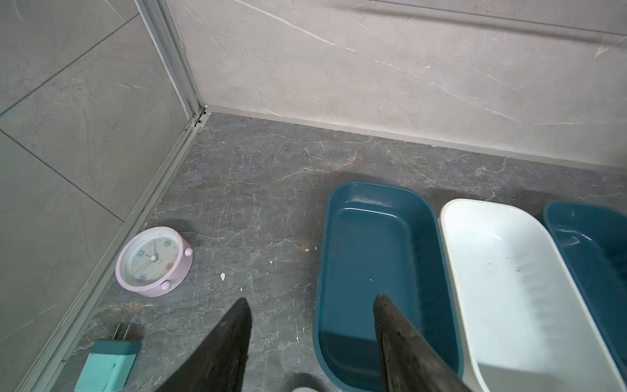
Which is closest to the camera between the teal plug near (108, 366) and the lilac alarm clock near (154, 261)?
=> The teal plug
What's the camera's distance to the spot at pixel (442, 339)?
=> 26.2 centimeters
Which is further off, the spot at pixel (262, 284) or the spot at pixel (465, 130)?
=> The spot at pixel (465, 130)
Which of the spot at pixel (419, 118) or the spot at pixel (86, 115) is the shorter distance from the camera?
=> The spot at pixel (86, 115)
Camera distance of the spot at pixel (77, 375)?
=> 25.7 centimeters
